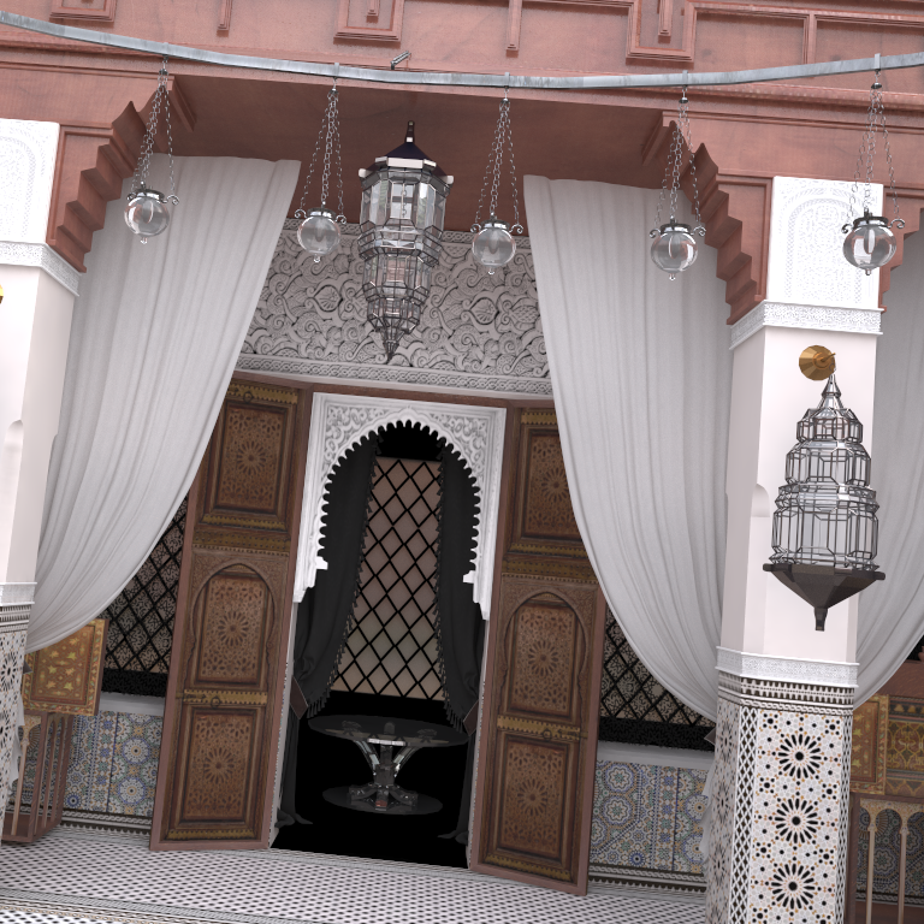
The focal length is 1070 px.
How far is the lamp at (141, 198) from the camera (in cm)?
192.8
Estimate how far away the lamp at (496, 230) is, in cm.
192.0
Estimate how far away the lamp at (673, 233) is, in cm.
185.3
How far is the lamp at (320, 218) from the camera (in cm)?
194.4
